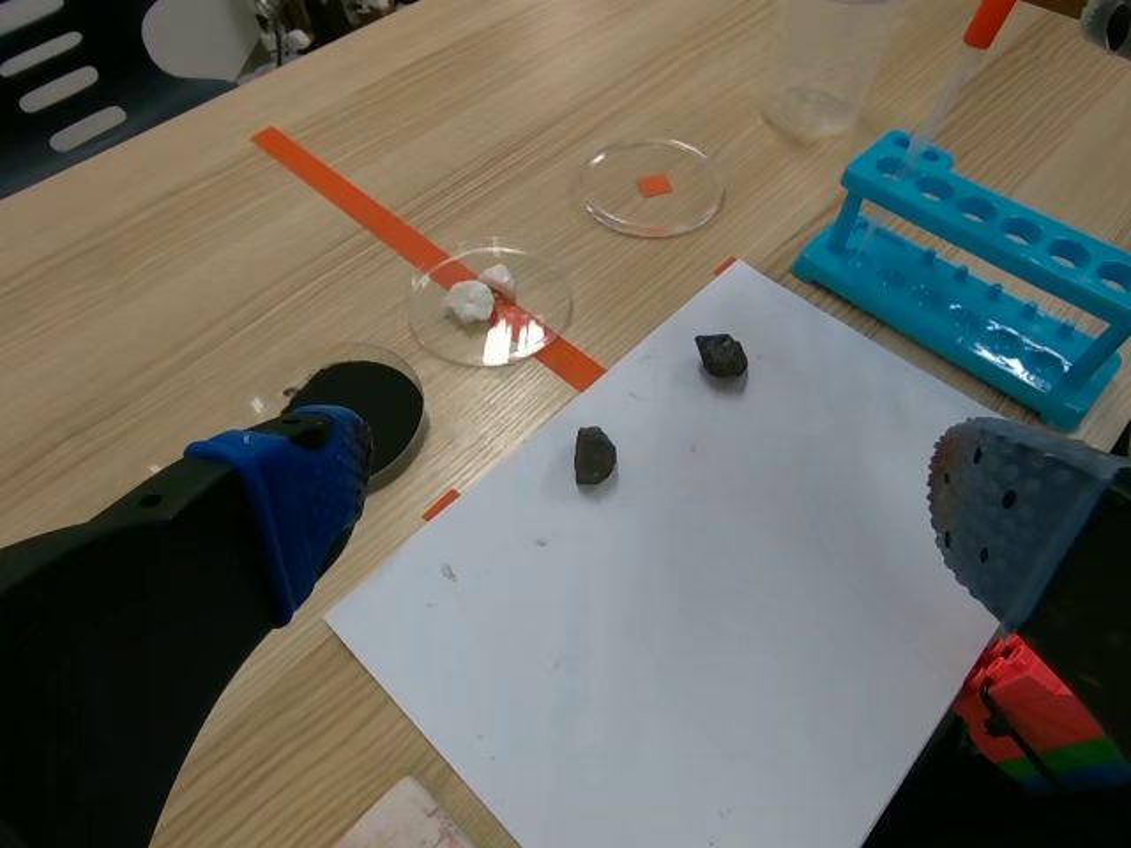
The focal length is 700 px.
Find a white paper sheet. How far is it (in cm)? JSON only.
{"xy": [713, 649], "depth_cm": 28.4}
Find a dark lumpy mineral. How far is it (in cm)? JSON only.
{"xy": [594, 454], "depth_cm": 31.7}
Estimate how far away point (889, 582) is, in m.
0.299
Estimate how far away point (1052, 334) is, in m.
0.356
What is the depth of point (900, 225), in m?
0.423
